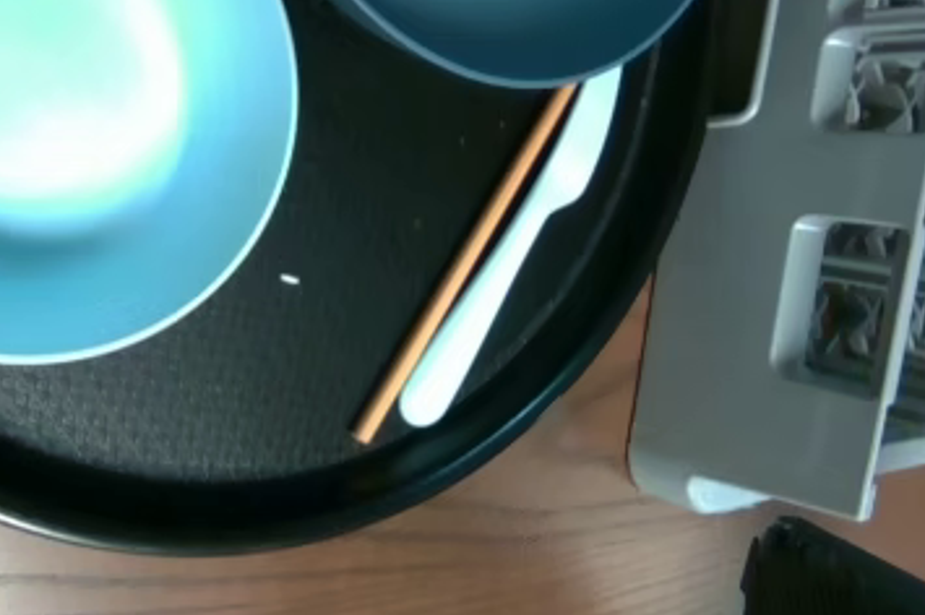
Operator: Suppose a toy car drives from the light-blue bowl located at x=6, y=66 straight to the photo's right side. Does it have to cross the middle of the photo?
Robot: yes
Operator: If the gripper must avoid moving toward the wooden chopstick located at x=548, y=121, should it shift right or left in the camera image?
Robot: left
